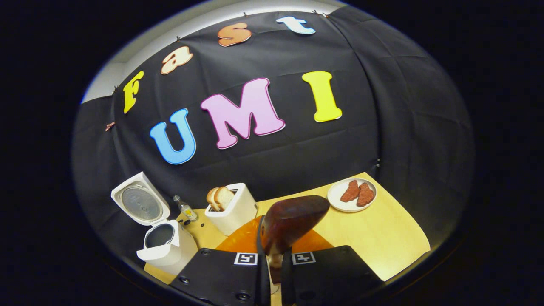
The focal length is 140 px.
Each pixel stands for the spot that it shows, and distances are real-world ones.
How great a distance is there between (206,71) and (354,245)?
0.993m

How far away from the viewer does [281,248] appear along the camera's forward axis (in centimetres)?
6.8

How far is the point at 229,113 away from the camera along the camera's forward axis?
58.7 cm

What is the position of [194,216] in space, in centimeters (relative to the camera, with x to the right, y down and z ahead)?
(-41.6, 36.2, 57.8)

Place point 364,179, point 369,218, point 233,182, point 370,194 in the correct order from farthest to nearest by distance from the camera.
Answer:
point 233,182 → point 364,179 → point 370,194 → point 369,218

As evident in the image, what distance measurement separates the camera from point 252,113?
1.961 feet

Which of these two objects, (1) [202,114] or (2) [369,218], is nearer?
(2) [369,218]

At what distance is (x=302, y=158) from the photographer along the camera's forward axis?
67.4 cm

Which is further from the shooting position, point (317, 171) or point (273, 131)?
point (317, 171)

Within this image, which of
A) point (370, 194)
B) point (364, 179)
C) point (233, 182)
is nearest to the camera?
point (370, 194)

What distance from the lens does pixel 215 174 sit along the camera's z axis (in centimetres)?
68.0

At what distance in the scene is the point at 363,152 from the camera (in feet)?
2.260

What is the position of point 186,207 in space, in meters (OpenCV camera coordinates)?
(-0.438, 0.297, 0.551)

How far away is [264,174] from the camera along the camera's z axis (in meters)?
0.692

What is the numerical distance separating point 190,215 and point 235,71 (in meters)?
0.858

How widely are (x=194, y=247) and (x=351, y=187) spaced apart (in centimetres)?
68.6

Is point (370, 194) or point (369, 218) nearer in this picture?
point (369, 218)

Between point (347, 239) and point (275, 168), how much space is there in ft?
1.630

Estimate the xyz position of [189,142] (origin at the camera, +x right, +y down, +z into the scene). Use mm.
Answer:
(-433, -82, 614)

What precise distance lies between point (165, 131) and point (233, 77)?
19.60 inches

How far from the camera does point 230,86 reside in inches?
21.42

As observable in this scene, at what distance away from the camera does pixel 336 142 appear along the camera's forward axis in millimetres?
658

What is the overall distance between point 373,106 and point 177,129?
113.1 centimetres
